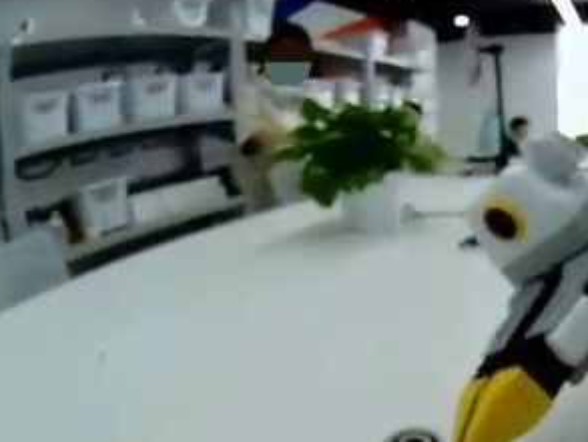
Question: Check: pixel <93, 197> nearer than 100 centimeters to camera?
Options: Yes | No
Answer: No

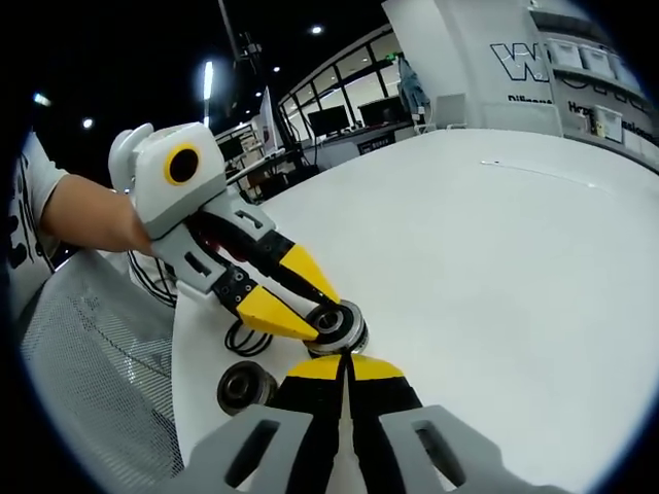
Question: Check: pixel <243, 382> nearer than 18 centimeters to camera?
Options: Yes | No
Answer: Yes

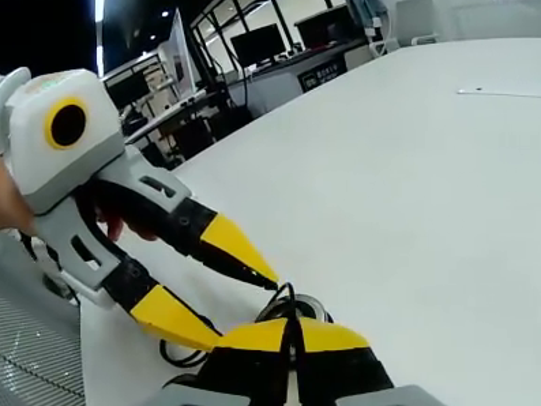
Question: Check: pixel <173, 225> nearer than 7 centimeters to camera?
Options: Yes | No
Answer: No

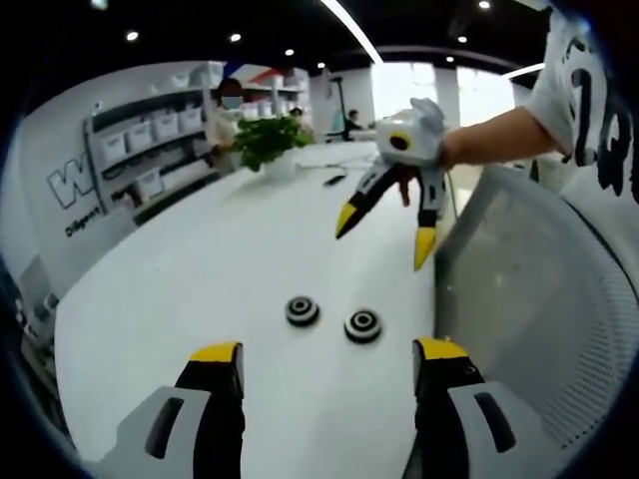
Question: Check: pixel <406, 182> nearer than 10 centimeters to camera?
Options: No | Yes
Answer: No

